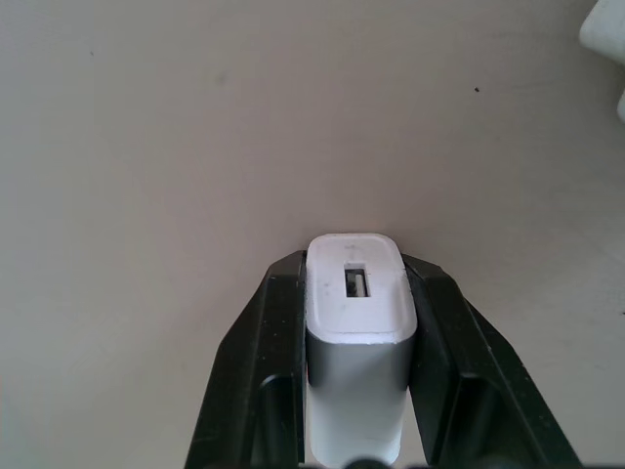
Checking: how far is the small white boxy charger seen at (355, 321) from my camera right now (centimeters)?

~7.9cm.

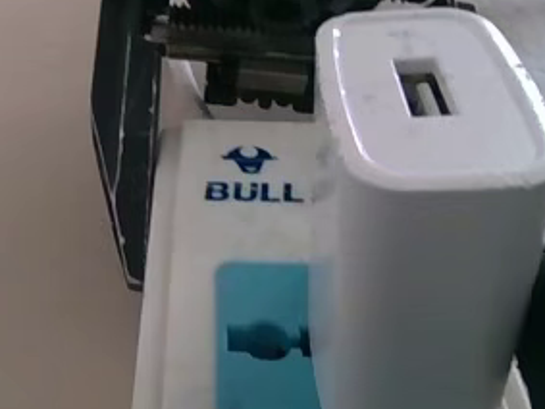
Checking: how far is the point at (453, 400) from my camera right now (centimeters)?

~9.4cm.

